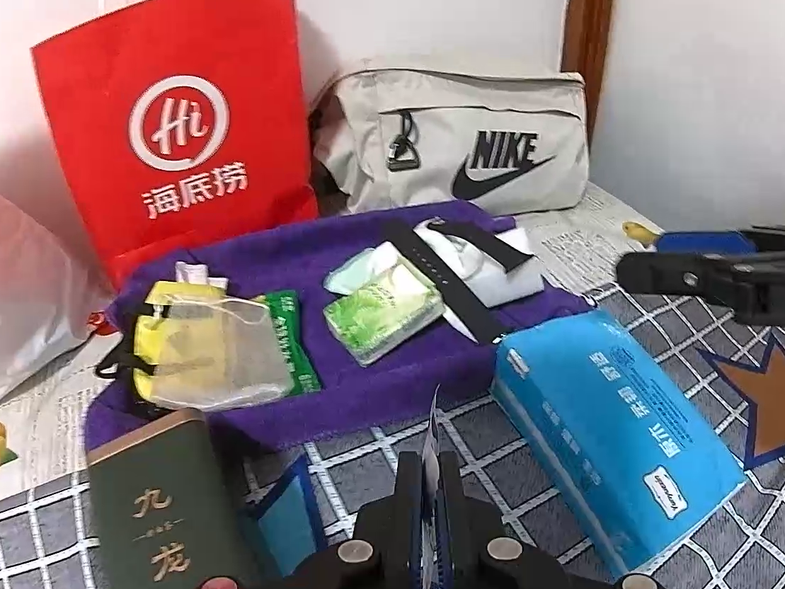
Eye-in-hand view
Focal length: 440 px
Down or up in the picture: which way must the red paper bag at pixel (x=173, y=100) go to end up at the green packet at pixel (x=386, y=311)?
Down.
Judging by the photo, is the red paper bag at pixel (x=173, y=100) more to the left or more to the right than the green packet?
Left.
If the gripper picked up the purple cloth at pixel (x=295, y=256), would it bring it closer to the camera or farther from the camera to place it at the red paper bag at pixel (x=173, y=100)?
Closer.
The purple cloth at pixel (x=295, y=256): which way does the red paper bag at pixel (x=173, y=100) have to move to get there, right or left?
Right.
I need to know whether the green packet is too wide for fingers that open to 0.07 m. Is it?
Nope.
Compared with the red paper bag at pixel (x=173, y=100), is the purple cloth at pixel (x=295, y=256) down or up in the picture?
Down.
